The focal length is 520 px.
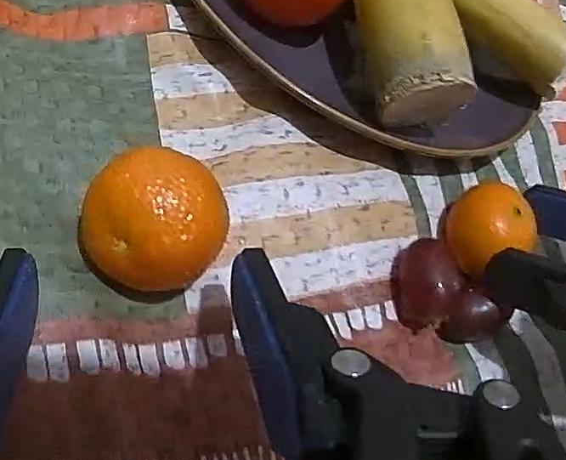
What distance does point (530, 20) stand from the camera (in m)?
0.20

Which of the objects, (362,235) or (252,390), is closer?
(252,390)

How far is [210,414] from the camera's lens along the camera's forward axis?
0.425 ft

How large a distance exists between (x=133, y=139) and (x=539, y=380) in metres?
0.16

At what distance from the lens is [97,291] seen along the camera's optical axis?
12.9cm

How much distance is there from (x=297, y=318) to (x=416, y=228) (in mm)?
93

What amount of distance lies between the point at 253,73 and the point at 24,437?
138 millimetres

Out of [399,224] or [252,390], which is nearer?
[252,390]

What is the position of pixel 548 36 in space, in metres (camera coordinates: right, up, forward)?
(0.119, 0.073, 0.193)

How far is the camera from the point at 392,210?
17.8cm

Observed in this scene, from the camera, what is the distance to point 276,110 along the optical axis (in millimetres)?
177

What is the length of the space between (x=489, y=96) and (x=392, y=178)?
7.4 centimetres

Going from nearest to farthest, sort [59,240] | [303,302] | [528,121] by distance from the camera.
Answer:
[59,240]
[303,302]
[528,121]

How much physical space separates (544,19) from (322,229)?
0.14 meters

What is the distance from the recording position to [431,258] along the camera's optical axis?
160mm

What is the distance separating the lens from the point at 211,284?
14.6cm

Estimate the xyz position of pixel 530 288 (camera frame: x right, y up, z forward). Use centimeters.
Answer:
(7.8, -2.1, 15.0)

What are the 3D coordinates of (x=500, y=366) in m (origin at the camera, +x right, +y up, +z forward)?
(0.078, -0.049, 0.168)

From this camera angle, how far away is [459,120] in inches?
7.78

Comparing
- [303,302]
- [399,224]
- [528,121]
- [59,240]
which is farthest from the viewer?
[528,121]

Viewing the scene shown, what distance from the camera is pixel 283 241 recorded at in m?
0.16

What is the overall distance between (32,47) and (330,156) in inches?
4.22

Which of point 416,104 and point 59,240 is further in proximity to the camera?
point 416,104
